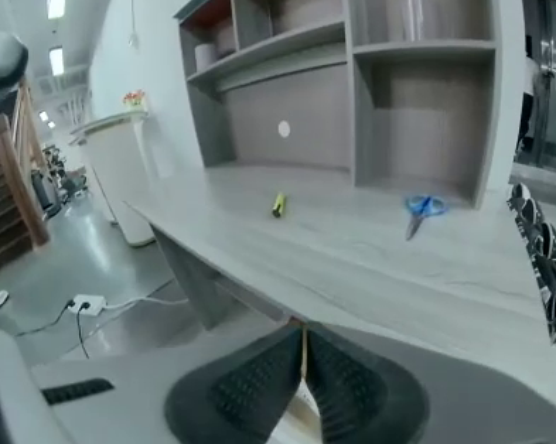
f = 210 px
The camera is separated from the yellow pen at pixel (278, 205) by 15 inches.
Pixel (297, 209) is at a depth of 15 inches.
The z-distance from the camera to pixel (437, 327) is 6 inches.
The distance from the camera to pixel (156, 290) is 34 inches.
